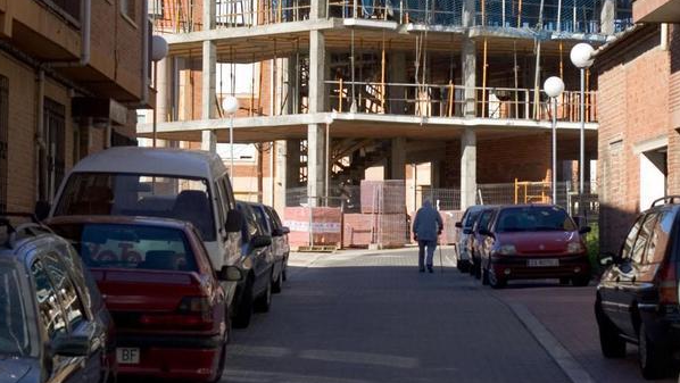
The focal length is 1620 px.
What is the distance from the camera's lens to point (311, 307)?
2623 centimetres

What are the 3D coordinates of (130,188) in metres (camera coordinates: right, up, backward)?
(-2.40, 0.04, -18.56)

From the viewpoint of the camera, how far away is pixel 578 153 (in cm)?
6746

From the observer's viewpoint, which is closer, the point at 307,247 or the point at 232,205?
the point at 232,205

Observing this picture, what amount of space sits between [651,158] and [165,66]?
36.6 meters

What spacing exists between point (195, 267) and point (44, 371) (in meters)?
4.81

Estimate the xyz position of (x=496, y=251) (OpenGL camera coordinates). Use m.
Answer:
(2.99, -1.15, -31.01)

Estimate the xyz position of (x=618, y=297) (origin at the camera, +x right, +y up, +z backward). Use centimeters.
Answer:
(272, -103, -1589)

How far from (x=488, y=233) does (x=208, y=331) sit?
2140 cm

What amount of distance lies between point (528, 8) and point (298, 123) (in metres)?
9.84

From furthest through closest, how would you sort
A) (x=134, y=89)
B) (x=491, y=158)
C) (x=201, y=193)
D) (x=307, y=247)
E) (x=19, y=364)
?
1. (x=491, y=158)
2. (x=307, y=247)
3. (x=134, y=89)
4. (x=201, y=193)
5. (x=19, y=364)

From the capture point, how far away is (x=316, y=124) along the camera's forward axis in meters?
58.3

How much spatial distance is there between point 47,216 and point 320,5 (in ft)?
135

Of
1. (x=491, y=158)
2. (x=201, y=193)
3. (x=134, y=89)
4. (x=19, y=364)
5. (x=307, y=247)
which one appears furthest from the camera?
(x=491, y=158)

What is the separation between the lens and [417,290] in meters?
31.6

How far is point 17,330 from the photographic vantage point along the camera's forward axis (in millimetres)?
8204

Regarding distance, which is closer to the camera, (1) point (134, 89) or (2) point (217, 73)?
(1) point (134, 89)

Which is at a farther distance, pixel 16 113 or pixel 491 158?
pixel 491 158

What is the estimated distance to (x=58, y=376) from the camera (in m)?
8.23

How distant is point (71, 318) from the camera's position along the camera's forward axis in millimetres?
9228

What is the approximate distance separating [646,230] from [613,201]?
19.2 meters

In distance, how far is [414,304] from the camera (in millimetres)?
27184

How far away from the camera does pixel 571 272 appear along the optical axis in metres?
30.9
